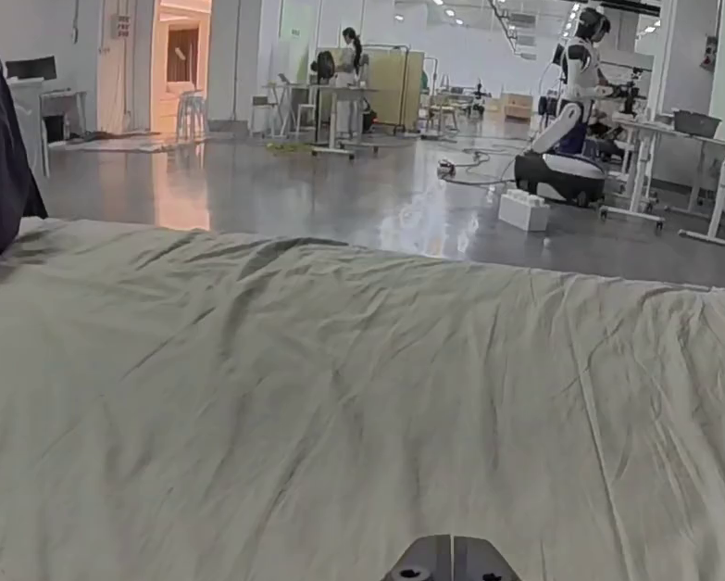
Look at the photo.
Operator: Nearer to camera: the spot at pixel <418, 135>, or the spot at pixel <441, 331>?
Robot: spot at pixel <441, 331>
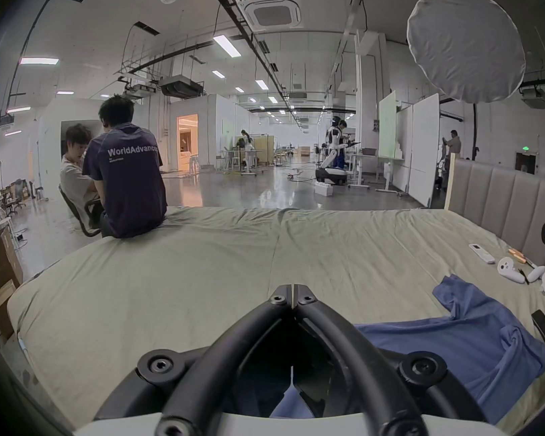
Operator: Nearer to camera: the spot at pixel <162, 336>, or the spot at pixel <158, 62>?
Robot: spot at pixel <162, 336>
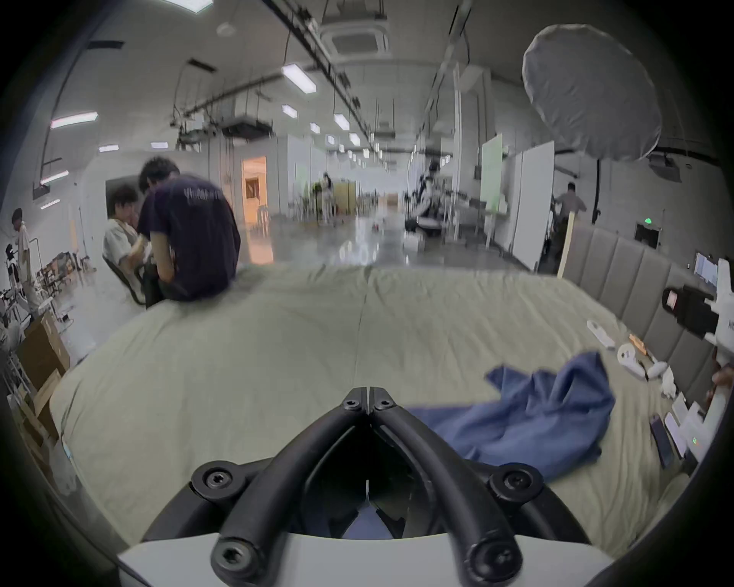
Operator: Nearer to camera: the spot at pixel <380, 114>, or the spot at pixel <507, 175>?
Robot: spot at pixel <507, 175>
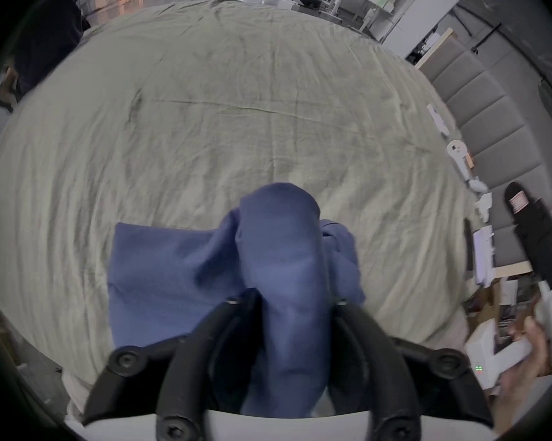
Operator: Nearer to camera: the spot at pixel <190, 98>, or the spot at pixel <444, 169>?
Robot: spot at pixel <190, 98>
